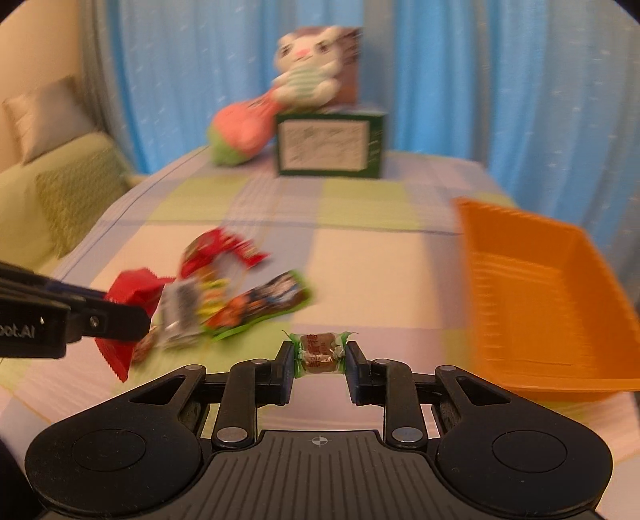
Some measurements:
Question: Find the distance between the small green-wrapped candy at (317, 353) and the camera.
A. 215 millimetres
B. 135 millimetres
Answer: B

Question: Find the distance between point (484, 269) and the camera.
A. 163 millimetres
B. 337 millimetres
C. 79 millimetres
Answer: B

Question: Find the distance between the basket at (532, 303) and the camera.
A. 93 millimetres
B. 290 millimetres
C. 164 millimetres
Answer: B

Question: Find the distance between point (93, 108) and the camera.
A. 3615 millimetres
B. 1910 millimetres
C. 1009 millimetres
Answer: C

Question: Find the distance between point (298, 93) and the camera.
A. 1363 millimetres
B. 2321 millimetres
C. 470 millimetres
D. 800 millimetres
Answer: C

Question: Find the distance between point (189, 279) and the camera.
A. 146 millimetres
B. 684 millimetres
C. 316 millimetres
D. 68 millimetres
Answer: C

